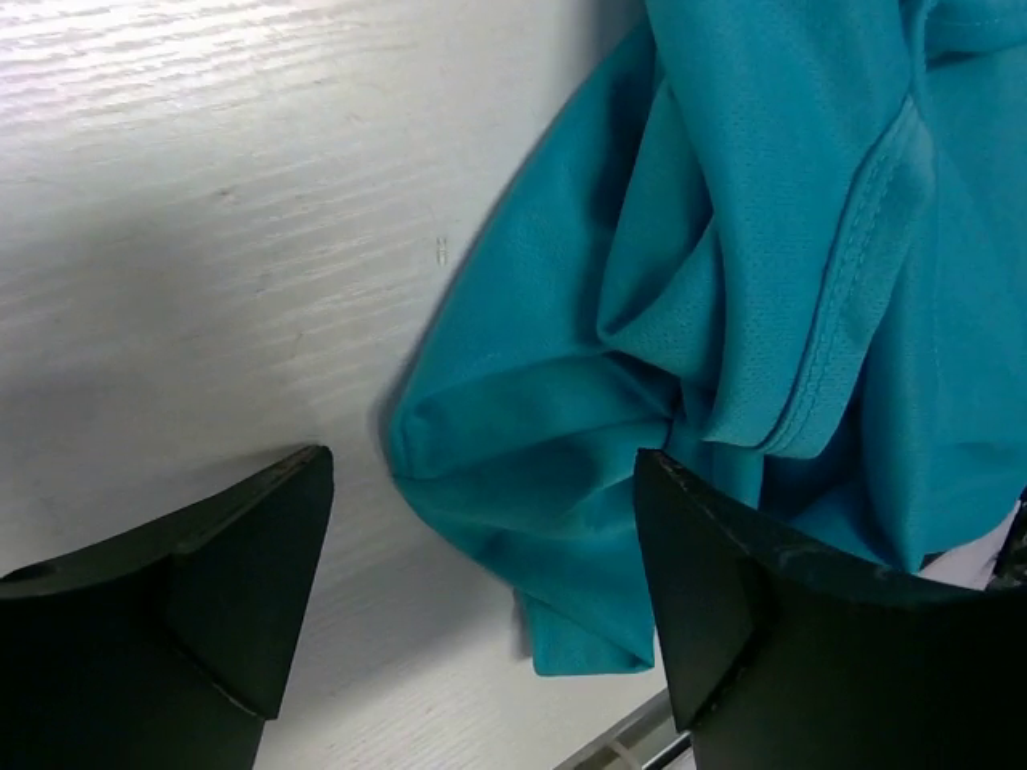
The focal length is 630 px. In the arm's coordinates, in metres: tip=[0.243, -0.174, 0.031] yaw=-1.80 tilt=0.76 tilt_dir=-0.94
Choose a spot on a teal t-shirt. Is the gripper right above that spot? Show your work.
Teal t-shirt: pixel (750, 265)
Spot straight below the gripper: (452, 442)
Gap right in the picture ≈ 0.049 m
Gap up in the picture ≈ 0.046 m
Picture right, in the arm's axes = (cos(yaw), sin(yaw)) = (cos(-1.80), sin(-1.80)) = (-0.227, -0.974)
Picture up, in the arm's axes = (-sin(yaw), cos(yaw)) = (0.974, -0.227)
Move = gap right · picture right + gap up · picture up = 0.049 · (-0.227, -0.974) + 0.046 · (0.974, -0.227) = (0.034, -0.058) m
New position = tip + move = (0.243, -0.174) + (0.034, -0.058) = (0.277, -0.232) m
Distance to move = √(0.034² + (-0.058)²) = 0.067 m
Lined up (within 0.02 m)? 0.067 ≥ 0.02, so no
